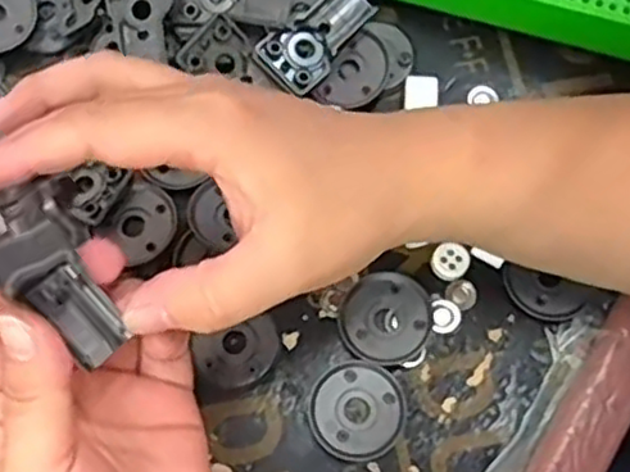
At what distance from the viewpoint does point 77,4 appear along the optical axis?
1.348 feet

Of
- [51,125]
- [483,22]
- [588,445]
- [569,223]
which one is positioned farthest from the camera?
[483,22]

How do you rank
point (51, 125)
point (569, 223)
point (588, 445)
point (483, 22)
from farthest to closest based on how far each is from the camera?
point (483, 22) → point (588, 445) → point (569, 223) → point (51, 125)

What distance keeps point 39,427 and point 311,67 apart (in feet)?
0.748

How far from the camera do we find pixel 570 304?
0.382 meters

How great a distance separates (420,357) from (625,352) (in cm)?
9.2

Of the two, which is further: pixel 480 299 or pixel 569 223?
pixel 480 299

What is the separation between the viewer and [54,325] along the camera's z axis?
0.261 m

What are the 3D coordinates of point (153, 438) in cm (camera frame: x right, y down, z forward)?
(-5.9, 7.4, 29.8)

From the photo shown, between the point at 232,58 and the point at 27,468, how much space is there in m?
0.225

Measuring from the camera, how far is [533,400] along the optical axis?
14.75 inches

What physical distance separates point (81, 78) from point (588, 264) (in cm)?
21.1

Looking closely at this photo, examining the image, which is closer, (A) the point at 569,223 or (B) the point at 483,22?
(A) the point at 569,223

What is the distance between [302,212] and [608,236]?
0.430 ft

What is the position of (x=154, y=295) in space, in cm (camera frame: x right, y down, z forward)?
(-5.2, 1.9, 26.2)

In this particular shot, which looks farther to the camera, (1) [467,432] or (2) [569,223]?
(1) [467,432]

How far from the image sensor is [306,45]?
1.351 ft

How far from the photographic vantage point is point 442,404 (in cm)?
37.5

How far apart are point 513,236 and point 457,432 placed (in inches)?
4.08

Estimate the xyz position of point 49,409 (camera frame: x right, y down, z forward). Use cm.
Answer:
(-8.4, 5.5, 25.6)

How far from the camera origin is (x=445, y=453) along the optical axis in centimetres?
37.0

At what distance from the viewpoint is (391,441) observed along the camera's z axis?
36.7cm

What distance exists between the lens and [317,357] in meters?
0.379
